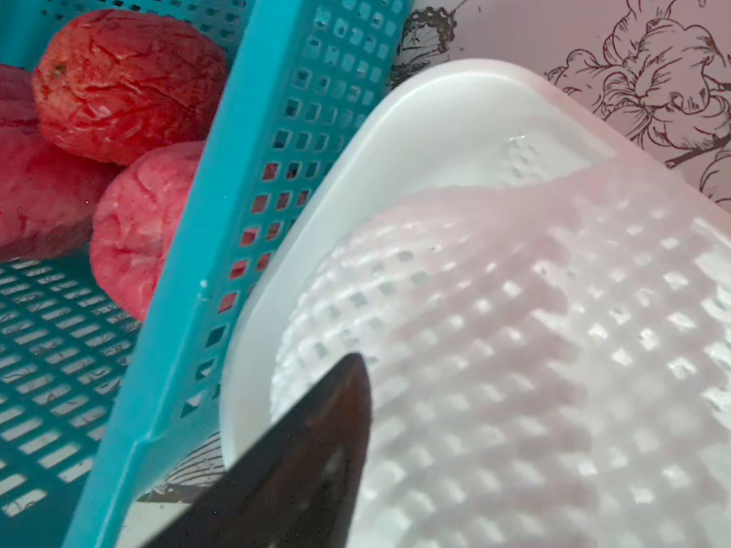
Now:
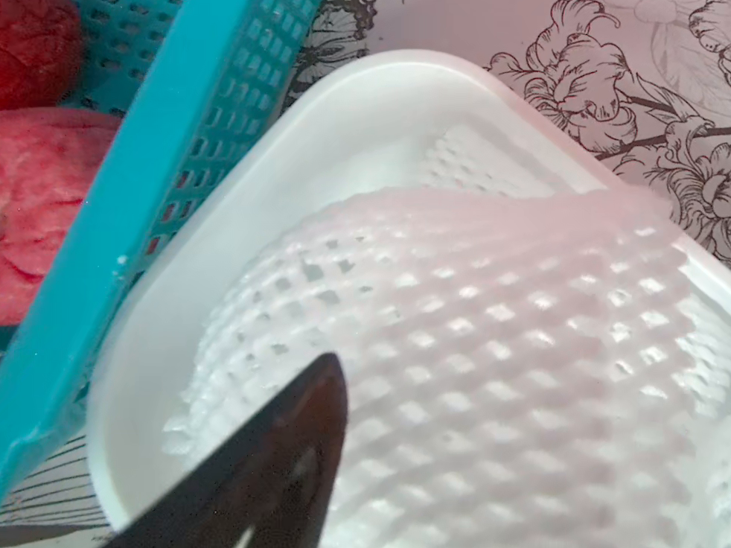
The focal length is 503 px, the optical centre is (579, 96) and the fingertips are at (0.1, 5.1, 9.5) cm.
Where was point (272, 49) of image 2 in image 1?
[358, 71]
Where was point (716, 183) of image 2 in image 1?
out of view
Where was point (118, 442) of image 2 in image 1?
[240, 440]
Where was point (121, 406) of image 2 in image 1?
[242, 406]
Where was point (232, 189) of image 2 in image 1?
[318, 206]
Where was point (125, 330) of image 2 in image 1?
[242, 338]
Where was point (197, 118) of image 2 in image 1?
[261, 145]
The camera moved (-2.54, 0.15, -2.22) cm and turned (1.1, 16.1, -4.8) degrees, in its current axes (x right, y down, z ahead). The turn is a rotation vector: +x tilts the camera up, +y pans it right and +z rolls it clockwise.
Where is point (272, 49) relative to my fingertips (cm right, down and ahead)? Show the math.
Same point in image 1: (358, 71)
Lens distortion: small
Without the rotation = (358, 71) rotated by (-1.1, -16.1, 4.8) degrees = (164, 48)
Disparity in x = 164 − 272 = -108 px
Pixels from centre = 164 − 579 = -415 px
Depth = (focal length × move right − pixels from centre × move ahead) / disparity = (503 × (-2.54) − (-415) × (-2.22)) / (-108) = (-1277.62 − 921.3) / (-108) = -2198.92 / (-108) = 20.4 cm
Right of the camera = (x − centre x) × depth / focal length = (272 − 579) × 20.4 / 503 = -12.5 cm
Down from the camera = (y − centre y) × depth / focal length = (49 − 96) × 20.4 / 503 = -1.9 cm
Offset = (right, down, depth) − fingertips = (-12.5, -1.9, 20.4) − (0.1, 5.1, 9.5) = (-12.6, -7.0, 10.9) cm
Between the fingers? no
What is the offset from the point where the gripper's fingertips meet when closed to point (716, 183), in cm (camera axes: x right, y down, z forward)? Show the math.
Same point in image 1: out of view, so can't triangulate
Depth by eye ≈ 23.7 cm
Right of the camera ≈ 6.5 cm
Down from the camera ≈ 3.8 cm
Offset = (right, down, depth) − fingertips = (6.5, 3.8, 23.7) − (0.1, 5.1, 9.5) = (6.4, -1.3, 14.2) cm
Between the fingers? no
